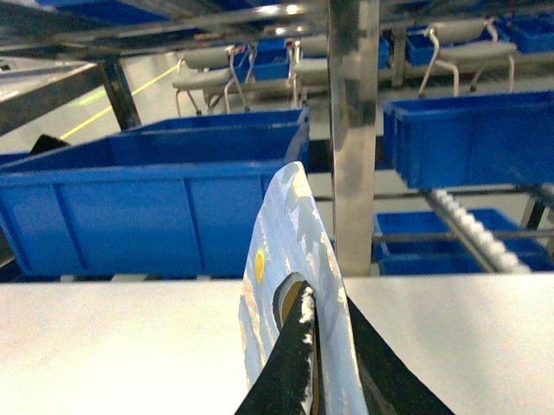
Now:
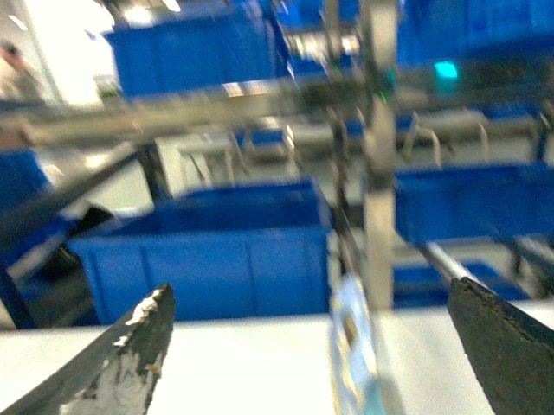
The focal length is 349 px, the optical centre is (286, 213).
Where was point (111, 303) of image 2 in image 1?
[29, 249]
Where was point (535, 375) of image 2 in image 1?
on the gripper
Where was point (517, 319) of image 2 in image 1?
on the gripper
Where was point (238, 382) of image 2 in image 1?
[151, 361]
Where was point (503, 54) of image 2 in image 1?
out of view
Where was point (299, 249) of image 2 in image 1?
[253, 186]
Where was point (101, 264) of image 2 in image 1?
[8, 201]
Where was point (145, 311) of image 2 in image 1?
on the gripper
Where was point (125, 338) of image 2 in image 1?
on the gripper
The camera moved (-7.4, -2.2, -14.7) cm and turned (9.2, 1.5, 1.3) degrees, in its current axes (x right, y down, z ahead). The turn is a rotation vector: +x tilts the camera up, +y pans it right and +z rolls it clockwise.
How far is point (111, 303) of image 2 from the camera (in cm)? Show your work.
In image 1: (29, 249)
Lens distortion: small
Without the rotation = (29, 249) rotated by (-9.2, -1.5, -1.3) degrees = (8, 315)
Shift in x = 8 - 111 = -103 px
Pixels from centre = 8 - 286 = -278 px
Depth = (focal length * move right - pixels from centre * move ahead) / shift = (349 * (-7.4) - (-278) * (-14.7)) / (-103) = (-2582.6 - 4086.6) / (-103) = -6669.2 / (-103) = 64.7 cm
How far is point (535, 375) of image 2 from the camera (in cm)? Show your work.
In image 1: it moves with the camera, so can't triangulate
Estimated depth: about 7.2 cm
